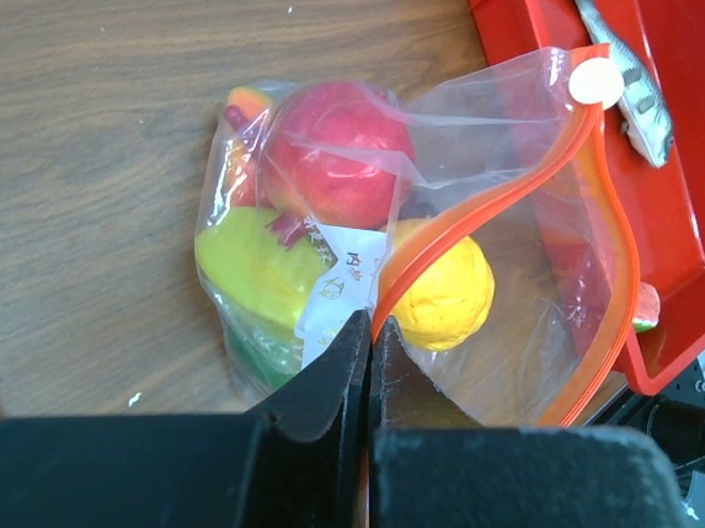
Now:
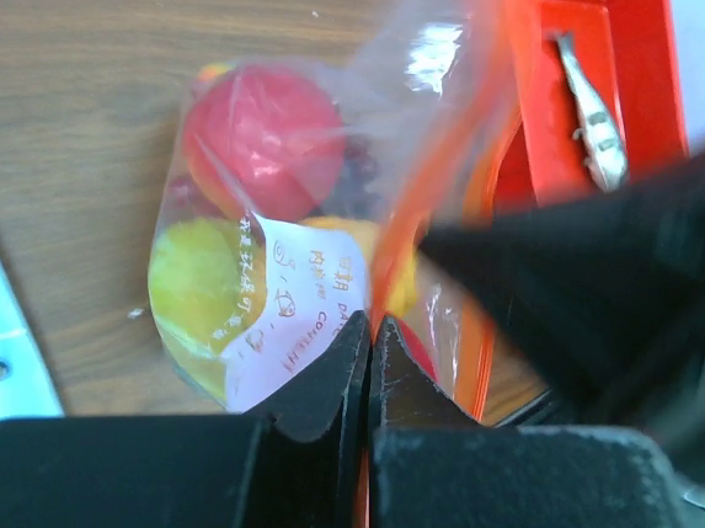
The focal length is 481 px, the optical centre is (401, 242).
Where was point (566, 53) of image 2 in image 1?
[584, 7]
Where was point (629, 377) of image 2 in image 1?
moved
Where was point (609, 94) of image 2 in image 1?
[639, 45]
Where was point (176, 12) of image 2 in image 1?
[127, 35]
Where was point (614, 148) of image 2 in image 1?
[654, 108]
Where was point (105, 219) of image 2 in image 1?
[82, 293]
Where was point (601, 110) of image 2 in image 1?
[633, 65]
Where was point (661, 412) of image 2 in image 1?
moved
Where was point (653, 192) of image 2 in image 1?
moved
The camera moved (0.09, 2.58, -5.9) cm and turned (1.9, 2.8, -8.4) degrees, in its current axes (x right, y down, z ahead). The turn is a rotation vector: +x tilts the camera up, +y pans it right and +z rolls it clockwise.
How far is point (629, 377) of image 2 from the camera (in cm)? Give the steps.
In image 1: it moved, so can't triangulate
Depth by eye ≈ 12.1 cm
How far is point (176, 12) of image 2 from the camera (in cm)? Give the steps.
In image 1: (127, 35)
Lens distortion: small
With the camera's turn undone = (127, 35) rotated by (-1.9, -2.8, 8.4) degrees = (132, 8)
Shift in x = 132 - 176 = -44 px
Pixels from centre = 132 - 401 = -269 px
Depth = (focal length × move right - pixels from centre × move ahead) / shift = (481 × 0.09 - (-269) × (-5.9)) / (-44) = (43.29 - 1587.1) / (-44) = -1543.81 / (-44) = 35.1 cm
